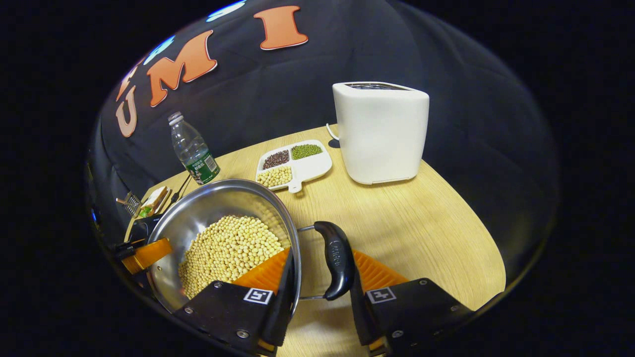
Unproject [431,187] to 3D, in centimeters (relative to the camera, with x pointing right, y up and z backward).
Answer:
(17.9, -0.9, -20.1)

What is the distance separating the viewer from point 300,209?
224mm

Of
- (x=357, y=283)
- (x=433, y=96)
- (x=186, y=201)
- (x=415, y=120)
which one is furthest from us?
(x=433, y=96)

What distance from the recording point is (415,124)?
151 mm

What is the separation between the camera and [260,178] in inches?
11.03

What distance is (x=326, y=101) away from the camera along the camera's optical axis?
481mm

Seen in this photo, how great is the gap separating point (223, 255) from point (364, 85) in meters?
0.366

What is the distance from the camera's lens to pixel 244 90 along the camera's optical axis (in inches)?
15.46

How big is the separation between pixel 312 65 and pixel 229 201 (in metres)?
0.506

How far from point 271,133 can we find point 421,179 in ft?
1.595

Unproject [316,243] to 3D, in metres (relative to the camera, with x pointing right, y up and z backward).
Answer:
(-0.001, -0.082, -0.177)

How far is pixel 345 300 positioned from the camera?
11.1 cm

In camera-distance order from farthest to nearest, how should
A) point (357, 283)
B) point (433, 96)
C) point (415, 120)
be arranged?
1. point (433, 96)
2. point (415, 120)
3. point (357, 283)

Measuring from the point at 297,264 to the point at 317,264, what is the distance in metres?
0.066

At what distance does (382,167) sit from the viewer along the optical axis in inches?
7.85

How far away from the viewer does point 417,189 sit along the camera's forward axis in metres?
0.206

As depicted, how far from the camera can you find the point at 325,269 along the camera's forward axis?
0.148 m

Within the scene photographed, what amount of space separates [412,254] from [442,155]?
570 mm

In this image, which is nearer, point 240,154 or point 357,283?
point 357,283

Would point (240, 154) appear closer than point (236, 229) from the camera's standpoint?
No

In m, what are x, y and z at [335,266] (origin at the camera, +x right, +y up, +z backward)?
(0.013, -0.067, -0.097)

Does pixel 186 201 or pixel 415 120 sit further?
pixel 186 201

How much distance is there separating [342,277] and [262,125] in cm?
54.2
